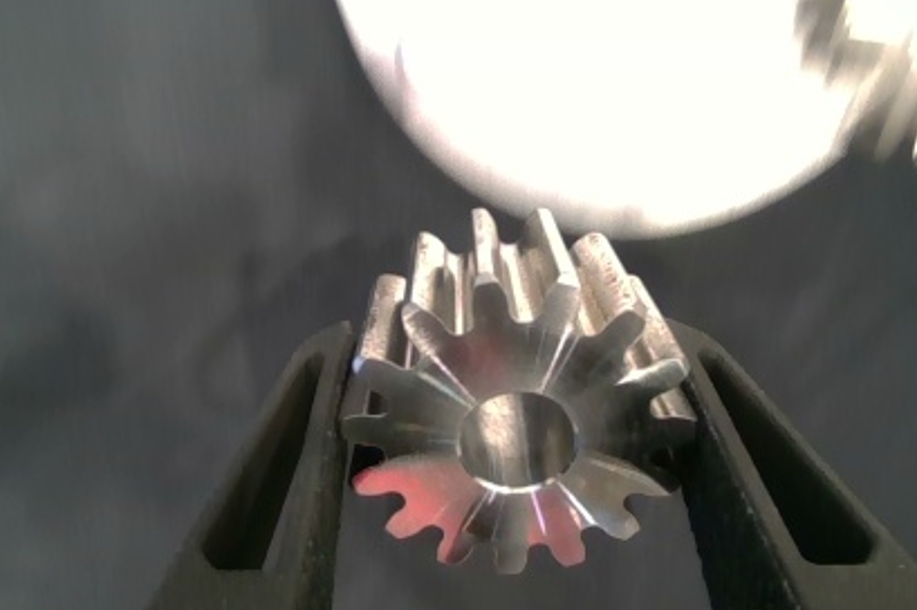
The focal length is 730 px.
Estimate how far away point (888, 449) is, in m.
0.204
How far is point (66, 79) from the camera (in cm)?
16.6
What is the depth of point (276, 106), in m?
0.167
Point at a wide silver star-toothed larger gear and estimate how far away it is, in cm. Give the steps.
Pixel: (512, 393)
Opposite edges: (360, 350), (687, 438)
Span in pixels = √((687 - 360)² + (438 - 350)²) = 339 px
Actual span ≈ 4.6 cm
Distance from the camera = focal length · actual span / span in pixels = 730 · 4.6 / 339 = 9.9 cm
